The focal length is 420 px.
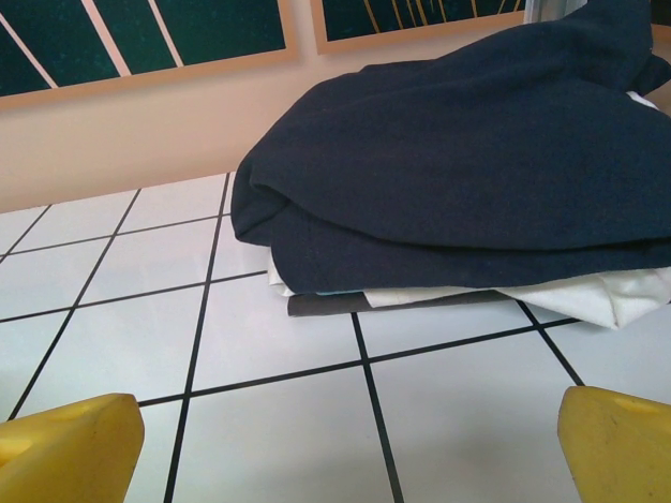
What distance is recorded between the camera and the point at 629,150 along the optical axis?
0.626 ft

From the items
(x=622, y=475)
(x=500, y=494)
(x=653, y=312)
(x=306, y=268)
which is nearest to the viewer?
(x=622, y=475)

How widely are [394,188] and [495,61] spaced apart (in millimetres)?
128

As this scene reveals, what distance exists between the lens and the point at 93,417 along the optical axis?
0.258 feet

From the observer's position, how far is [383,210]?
188 millimetres

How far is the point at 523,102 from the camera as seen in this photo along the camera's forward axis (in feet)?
0.78

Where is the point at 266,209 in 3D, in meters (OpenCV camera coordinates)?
(-0.036, -0.021, 0.219)

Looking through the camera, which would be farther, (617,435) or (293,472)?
(293,472)

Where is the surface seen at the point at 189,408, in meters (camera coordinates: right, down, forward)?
(-0.078, 0.083, 0.223)

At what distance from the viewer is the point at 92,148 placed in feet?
1.49

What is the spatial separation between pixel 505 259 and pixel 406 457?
9.7 centimetres

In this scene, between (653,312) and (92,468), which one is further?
(653,312)

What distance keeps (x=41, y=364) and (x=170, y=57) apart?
307mm

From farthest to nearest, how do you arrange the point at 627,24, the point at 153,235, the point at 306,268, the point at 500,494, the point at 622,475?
the point at 153,235, the point at 627,24, the point at 306,268, the point at 500,494, the point at 622,475

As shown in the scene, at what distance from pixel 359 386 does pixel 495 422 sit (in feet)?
0.22

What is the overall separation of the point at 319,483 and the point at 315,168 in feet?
0.47

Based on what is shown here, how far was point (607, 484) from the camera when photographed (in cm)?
7.5

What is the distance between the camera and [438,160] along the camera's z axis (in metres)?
0.21

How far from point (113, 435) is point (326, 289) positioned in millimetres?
139

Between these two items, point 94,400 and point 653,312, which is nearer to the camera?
point 94,400

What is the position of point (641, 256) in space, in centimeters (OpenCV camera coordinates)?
(12.3, 0.2, 16.8)

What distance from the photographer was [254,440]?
0.665 feet

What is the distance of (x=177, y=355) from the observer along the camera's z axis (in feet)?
0.84
